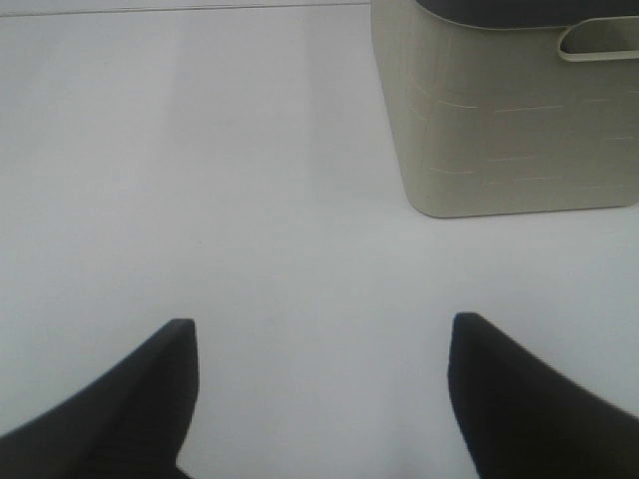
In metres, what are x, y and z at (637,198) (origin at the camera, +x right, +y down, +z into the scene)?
(0.267, -0.020, 0.424)

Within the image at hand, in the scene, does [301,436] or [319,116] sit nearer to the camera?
[301,436]

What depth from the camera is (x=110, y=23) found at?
0.67 m

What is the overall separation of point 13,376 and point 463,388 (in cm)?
36.4

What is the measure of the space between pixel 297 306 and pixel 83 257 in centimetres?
19.0

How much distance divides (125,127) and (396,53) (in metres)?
0.30

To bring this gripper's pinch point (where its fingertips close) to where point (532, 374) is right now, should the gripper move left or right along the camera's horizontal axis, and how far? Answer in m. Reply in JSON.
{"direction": "right", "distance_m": 0.037}

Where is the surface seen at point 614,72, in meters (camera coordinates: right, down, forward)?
(0.180, -0.092, 0.309)

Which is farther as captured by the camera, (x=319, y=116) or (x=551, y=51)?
(x=319, y=116)

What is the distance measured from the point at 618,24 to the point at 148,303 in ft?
1.21

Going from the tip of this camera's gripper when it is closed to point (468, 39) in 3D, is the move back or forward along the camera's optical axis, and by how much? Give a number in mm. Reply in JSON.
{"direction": "forward", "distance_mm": 172}

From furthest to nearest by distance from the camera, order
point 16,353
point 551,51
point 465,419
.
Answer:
point 16,353, point 551,51, point 465,419

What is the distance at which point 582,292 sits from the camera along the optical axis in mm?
388

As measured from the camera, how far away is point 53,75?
59.5 centimetres

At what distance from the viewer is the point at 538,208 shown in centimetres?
42.8

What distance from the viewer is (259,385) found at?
35.2 cm

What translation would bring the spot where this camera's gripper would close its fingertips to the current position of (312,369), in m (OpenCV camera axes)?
(-0.006, 0.074, 0.237)

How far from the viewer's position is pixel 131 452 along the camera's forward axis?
3.18 inches

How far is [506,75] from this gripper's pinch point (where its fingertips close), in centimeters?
25.2

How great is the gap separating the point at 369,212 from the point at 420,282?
84mm

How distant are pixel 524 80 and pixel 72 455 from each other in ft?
1.04

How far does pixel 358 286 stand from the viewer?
0.40 metres

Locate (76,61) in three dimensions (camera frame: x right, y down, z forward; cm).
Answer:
(-29.5, -19.6, 61.2)

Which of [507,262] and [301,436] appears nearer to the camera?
[301,436]

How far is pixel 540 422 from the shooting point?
78 mm

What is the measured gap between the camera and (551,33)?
0.930 ft

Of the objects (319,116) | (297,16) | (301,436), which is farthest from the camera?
(297,16)
